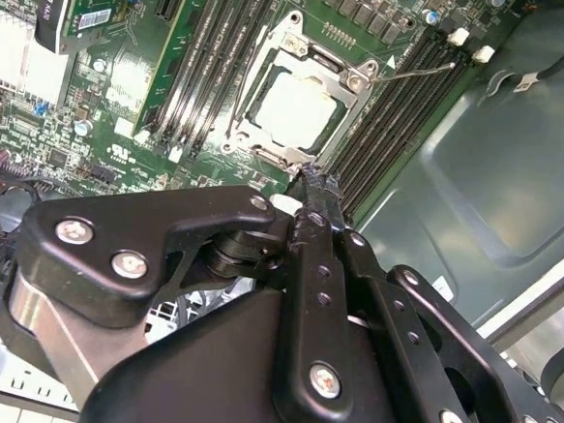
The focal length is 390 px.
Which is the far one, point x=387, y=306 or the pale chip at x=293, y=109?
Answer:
the pale chip at x=293, y=109
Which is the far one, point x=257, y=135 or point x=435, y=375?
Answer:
point x=257, y=135
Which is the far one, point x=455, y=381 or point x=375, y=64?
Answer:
point x=375, y=64
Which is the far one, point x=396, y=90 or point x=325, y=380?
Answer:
point x=396, y=90
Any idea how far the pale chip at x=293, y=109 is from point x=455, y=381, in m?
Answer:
0.191 m
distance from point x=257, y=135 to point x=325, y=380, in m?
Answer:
0.213 m
